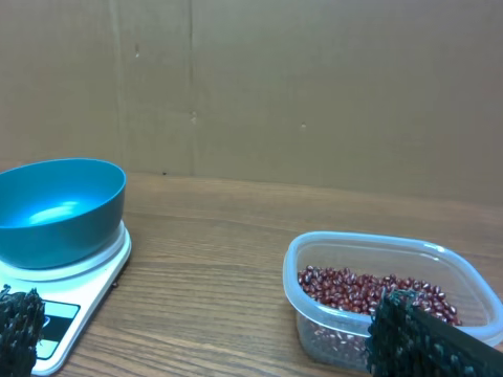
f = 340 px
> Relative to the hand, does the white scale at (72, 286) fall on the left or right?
Left, I think.
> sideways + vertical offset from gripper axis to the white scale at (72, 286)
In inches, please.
Move the gripper 5.5 in left and 6.4 in down.
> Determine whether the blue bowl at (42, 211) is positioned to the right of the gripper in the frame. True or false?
false
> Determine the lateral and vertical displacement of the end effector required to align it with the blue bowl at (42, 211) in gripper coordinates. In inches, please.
The in-plane displacement from the gripper axis to the blue bowl at (42, 211) amounts to 8.6 in left and 5.4 in down.
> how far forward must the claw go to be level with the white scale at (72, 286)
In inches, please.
Roughly 7.7 in.
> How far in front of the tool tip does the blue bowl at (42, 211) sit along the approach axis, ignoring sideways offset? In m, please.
0.308 m along the approach axis.
